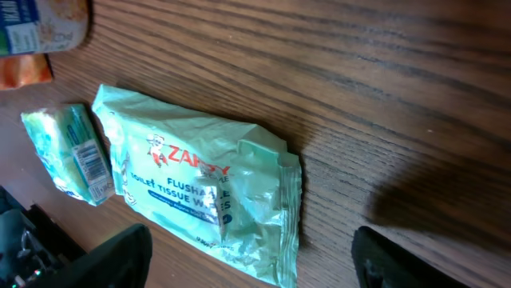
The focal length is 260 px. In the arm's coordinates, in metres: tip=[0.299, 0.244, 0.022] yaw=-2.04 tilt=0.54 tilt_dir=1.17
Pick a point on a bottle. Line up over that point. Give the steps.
Bottle: pixel (43, 24)
Where the gripper would land: (270, 215)
Gap right in the image ≈ -0.122 m
Gap up in the image ≈ 0.070 m
Image right, in the arm's axes = (cos(yaw), sin(yaw)) = (cos(-2.04), sin(-2.04)) = (-0.452, -0.892)
Image up, in the arm's axes = (-sin(yaw), cos(yaw)) = (0.892, -0.452)
Move = gap right × image right + gap up × image up = -0.122 × (-0.452, -0.892) + 0.070 × (0.892, -0.452) = (0.118, 0.077) m
Target = tip + move = (0.299, 0.244) + (0.118, 0.077) = (0.417, 0.321) m
Length of the move = √(0.118² + 0.077²) = 0.141 m
Lined up before moving (within 0.02 m)? 0.141 ≥ 0.02, so no
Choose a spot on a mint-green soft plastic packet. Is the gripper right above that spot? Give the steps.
Mint-green soft plastic packet: pixel (206, 170)
Where the gripper would land: (270, 215)
Gap right in the image ≈ -0.026 m
Gap up in the image ≈ 0.017 m
Image right, in the arm's axes = (cos(yaw), sin(yaw)) = (cos(-2.04), sin(-2.04)) = (-0.452, -0.892)
Image up, in the arm's axes = (-sin(yaw), cos(yaw)) = (0.892, -0.452)
Move = gap right × image right + gap up × image up = -0.026 × (-0.452, -0.892) + 0.017 × (0.892, -0.452) = (0.027, 0.016) m
Target = tip + move = (0.299, 0.244) + (0.027, 0.016) = (0.326, 0.260) m
Length of the move = √(0.027² + 0.016²) = 0.031 m
Lined up (within 0.02 m)? 0.031 ≥ 0.02, so no
